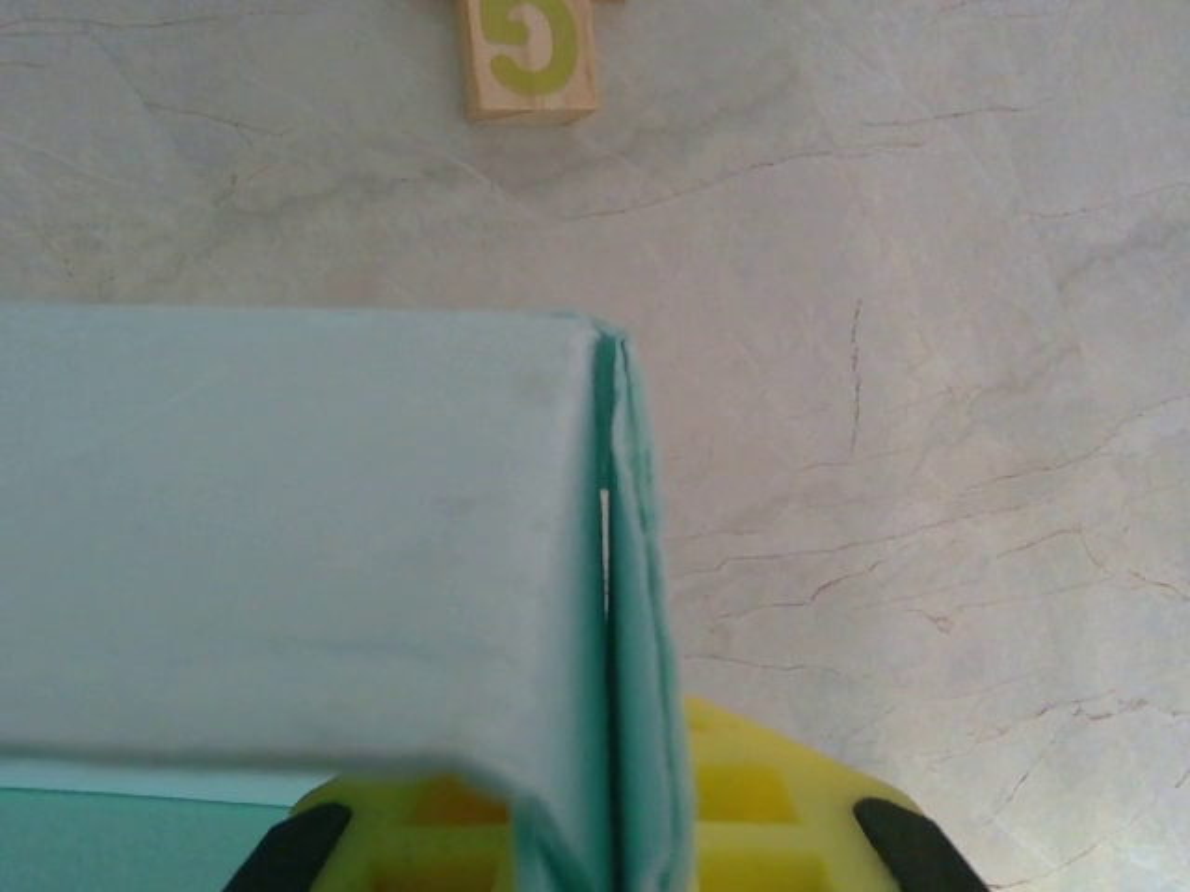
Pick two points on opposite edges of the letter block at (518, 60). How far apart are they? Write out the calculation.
True size ≈ 3.0 cm
Edge pixels: (465, 60), (595, 60)
Size in pixels = 595 - 465 = 130 px
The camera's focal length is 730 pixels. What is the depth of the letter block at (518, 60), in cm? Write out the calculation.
Depth = focal length * true size / size in pixels = 730 * 3.0 / 130 = 16.8 cm
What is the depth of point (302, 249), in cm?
16.7
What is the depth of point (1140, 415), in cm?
26.3
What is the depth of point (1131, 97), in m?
0.243
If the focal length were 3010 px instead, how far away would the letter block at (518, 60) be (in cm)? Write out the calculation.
Depth = focal length * true size / size in pixels = 3010 * 3.0 / 130 = 69.5 cm
